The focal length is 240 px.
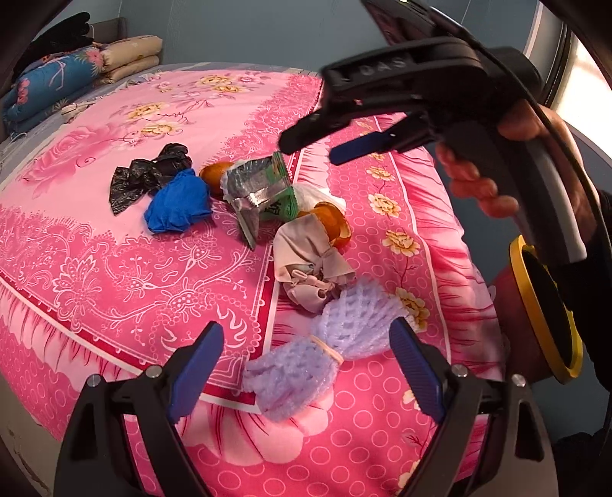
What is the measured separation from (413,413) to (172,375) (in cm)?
17.9

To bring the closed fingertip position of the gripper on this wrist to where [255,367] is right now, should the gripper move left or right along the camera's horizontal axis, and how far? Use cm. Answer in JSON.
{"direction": "left", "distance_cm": 3.0}

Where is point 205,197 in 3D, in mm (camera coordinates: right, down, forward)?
(-105, -66, 225)

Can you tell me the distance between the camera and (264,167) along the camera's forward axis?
20.7 cm

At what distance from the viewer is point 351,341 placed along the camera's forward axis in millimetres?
148

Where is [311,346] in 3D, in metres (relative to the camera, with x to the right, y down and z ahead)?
(0.004, 0.054, 0.141)

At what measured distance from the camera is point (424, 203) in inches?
14.21

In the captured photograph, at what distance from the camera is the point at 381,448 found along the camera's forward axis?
0.13m

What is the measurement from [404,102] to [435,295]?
0.21m

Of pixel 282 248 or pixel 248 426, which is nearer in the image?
pixel 248 426

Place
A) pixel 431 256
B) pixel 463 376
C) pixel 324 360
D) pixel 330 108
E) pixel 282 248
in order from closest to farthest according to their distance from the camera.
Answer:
pixel 463 376
pixel 330 108
pixel 324 360
pixel 282 248
pixel 431 256

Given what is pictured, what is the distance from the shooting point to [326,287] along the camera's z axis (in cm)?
17.4

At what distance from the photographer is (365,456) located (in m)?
0.12

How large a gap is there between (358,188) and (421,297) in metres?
0.19

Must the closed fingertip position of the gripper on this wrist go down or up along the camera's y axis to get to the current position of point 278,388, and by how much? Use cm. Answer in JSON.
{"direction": "down", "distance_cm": 3.9}

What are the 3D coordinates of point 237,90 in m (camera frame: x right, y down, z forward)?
(-0.206, -0.510, 0.550)

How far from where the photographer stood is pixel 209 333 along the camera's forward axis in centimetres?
10.1

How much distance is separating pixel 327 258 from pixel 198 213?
13.1 cm

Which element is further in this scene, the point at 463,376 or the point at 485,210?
the point at 485,210

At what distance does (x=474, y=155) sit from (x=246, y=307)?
0.20 meters

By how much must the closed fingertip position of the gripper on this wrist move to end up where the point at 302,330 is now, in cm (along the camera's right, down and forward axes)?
(-0.3, 2.1, 5.1)

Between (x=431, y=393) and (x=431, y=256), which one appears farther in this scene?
(x=431, y=256)

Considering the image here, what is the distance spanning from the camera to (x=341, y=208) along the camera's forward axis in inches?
10.98

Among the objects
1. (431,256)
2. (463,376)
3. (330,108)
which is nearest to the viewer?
(463,376)

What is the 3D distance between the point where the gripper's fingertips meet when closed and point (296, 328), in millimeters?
55

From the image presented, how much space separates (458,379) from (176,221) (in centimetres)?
23.8

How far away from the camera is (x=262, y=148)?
36.1 centimetres
